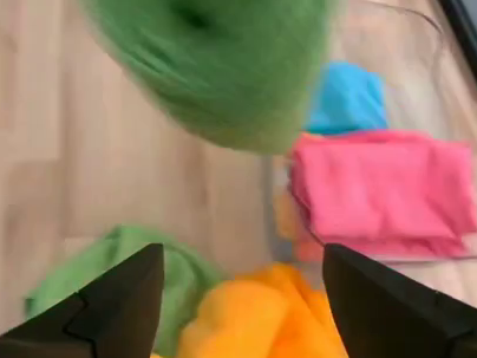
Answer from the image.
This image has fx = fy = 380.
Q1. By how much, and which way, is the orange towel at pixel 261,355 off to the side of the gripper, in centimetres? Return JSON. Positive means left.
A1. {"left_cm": -2.3}

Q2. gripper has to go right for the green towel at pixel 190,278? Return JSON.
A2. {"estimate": false}

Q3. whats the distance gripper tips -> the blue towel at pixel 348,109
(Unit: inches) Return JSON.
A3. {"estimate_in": 13.2}

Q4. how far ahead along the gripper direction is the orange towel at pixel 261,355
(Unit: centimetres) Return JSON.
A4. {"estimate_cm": 11.2}

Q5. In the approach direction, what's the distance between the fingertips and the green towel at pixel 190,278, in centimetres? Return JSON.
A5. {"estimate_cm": 18.5}

